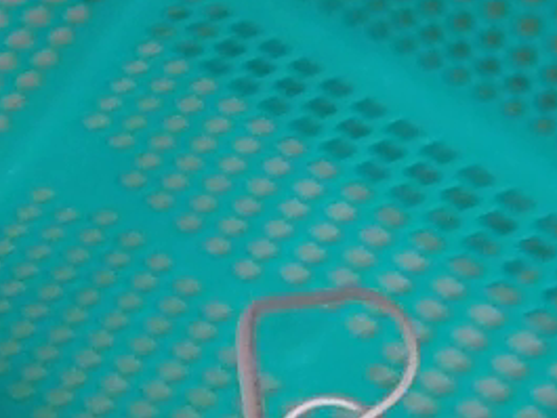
* **the spot at x=104, y=362 depth value:** 301 millimetres
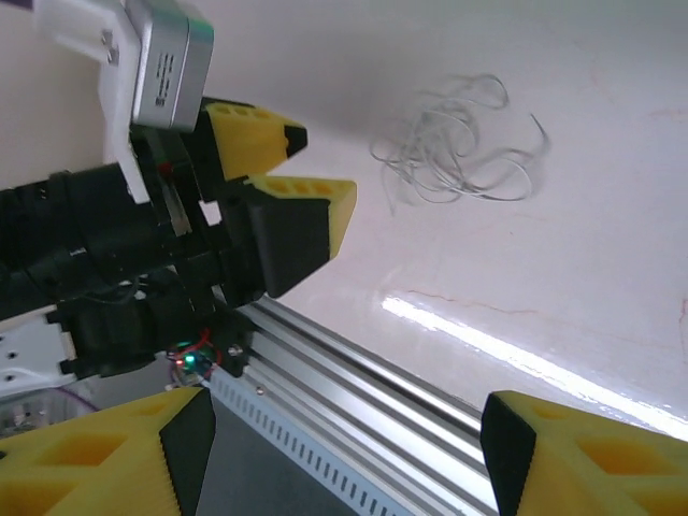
* **the spot at x=630, y=37 depth value:** 234 millimetres
